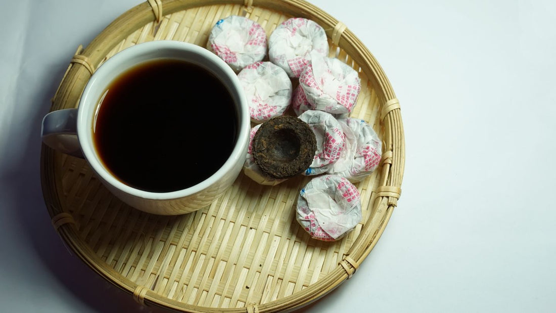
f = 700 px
> How wide is the cup handle at pixel (61, 132) from the gripper's point of view? Give it in mm. No need to be exact.
23 mm
> For this image, determine the depth of the cup handle at pixel (61, 132). Give it in mm. No need to be exact.
335 mm
> Distance of the white paper wrapper at pixel (328, 207) from the lens? Give it in mm. No need to be exact.
393 mm
> Judging by the image, how wide do you think the cup rim at pixel (92, 105) is? Give it in mm. No need to be exact.
82 mm
